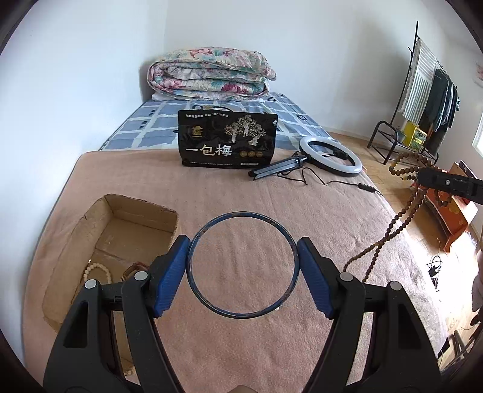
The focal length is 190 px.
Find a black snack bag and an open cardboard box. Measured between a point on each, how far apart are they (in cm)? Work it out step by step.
Black snack bag: at (228, 141), depth ≈ 43.9 cm
Open cardboard box: at (142, 209), depth ≈ 29.0 cm
Difference in the image plane ≈ 20.6 cm
Depth difference = 43.9 - 29.0 = 14.9 cm
Straight-line distance = sqrt(difference in the image plane^2 + depth difference^2) = sqrt(20.6^2 + 14.9^2) = 25.4 cm
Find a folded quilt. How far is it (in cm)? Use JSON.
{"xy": [208, 74], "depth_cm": 90.0}
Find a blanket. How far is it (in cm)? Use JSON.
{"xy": [272, 196], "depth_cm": 43.1}
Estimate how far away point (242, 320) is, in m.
0.223
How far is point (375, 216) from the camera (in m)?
0.418
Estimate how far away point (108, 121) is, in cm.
57.3
